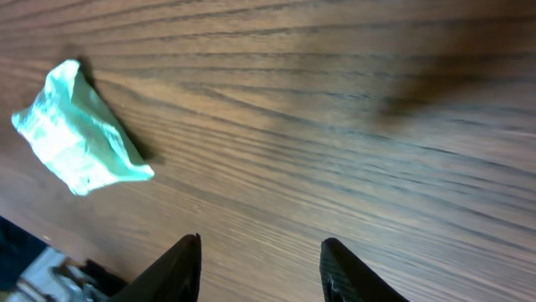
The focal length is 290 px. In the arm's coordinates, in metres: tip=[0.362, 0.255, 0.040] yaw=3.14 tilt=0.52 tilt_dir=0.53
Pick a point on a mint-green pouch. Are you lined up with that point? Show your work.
Mint-green pouch: at (68, 125)
Where the gripper would land: (309, 163)
Offset right in the image ≈ -0.137 m
Offset up in the image ≈ -0.009 m (measured parallel to the ground, though from here the point appears above the landing spot)
Image right, in the arm's axes = (cos(yaw), sin(yaw)) = (cos(3.14), sin(3.14)) = (-1.000, 0.002)
Image up, in the arm's axes = (-sin(yaw), cos(yaw)) = (-0.002, -1.000)
Move = offset right × image right + offset up × image up = -0.137 × (-1.000, 0.002) + (-0.009) × (-0.002, -1.000) = (0.137, 0.009) m
Target = tip + move = (0.362, 0.255) + (0.137, 0.009) = (0.499, 0.264) m
Length of the move = √(0.137² + 0.009²) = 0.137 m
Lined up (within 0.02 m)? 0.137 ≥ 0.02, so no
